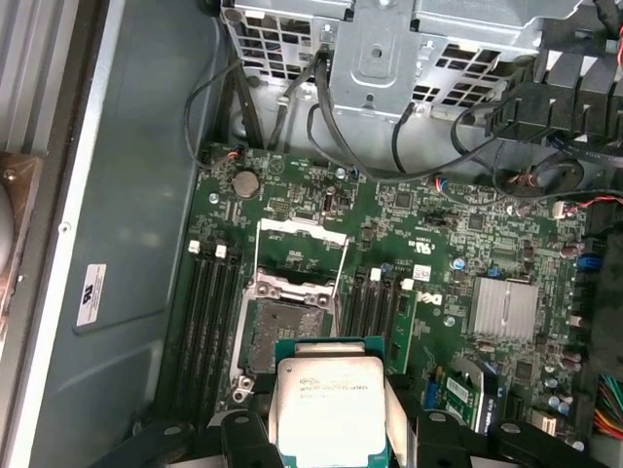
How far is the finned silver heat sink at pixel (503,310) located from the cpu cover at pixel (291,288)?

15.8 centimetres.

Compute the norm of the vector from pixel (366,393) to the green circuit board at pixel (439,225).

17.9 centimetres.

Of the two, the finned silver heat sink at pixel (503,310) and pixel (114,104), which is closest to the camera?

Pixel (114,104).

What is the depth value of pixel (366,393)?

15.3 centimetres.

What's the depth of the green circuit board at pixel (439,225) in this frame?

29.7 centimetres.

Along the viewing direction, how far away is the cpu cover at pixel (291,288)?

28.9 centimetres.

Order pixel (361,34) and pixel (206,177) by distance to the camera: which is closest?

Pixel (361,34).

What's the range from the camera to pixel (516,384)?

29.0 centimetres.

